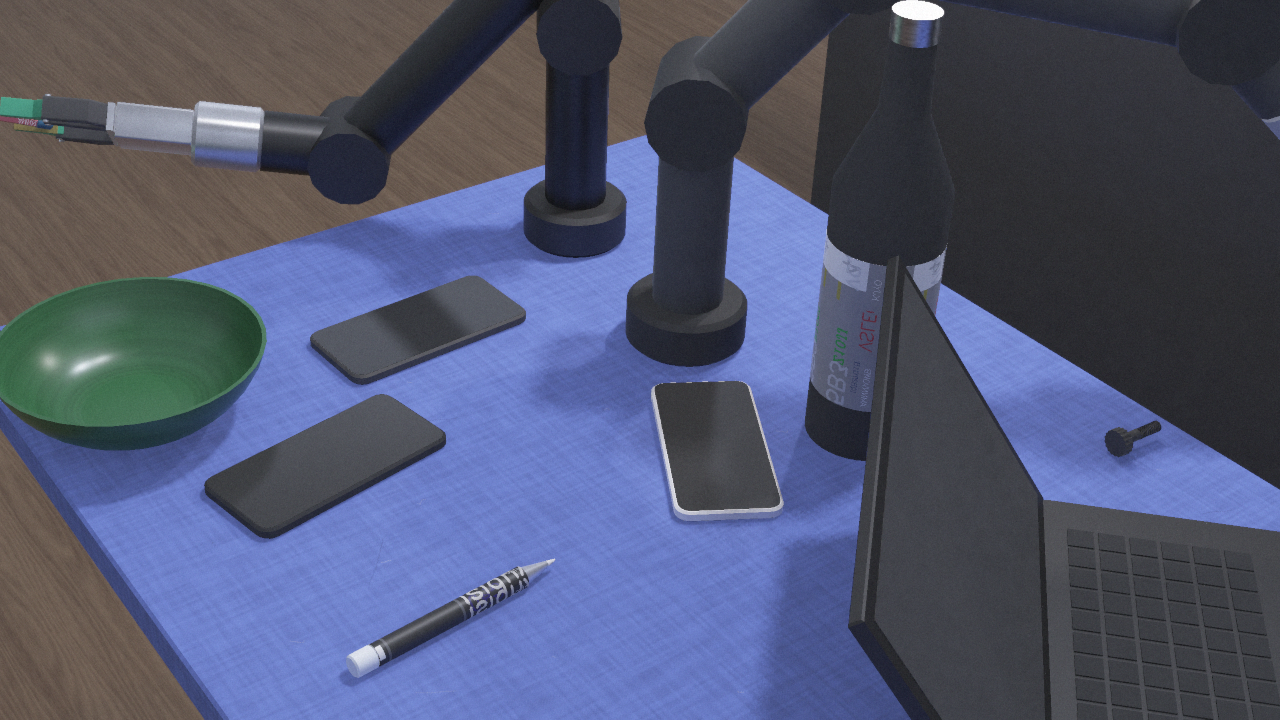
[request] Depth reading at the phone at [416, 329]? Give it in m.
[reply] 1.20m
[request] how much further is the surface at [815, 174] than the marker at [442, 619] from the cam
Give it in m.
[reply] 0.73m
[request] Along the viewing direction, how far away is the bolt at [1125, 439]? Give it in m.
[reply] 1.11m
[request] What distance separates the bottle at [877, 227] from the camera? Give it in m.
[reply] 1.01m
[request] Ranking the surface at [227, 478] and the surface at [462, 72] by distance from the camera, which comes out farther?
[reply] the surface at [462, 72]
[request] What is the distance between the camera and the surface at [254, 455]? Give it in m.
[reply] 1.07m
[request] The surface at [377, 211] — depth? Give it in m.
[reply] 2.75m
